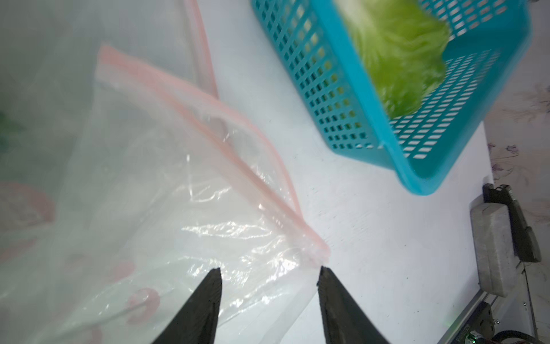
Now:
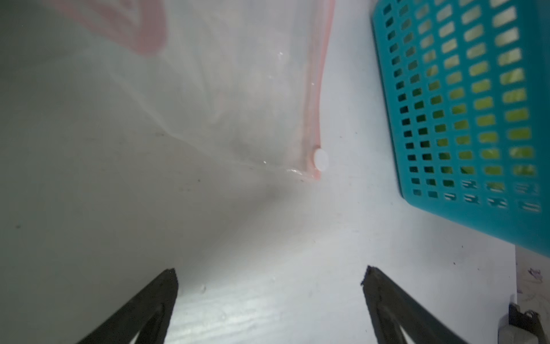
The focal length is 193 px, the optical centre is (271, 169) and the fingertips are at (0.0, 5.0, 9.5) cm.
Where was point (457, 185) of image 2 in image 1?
[357, 138]
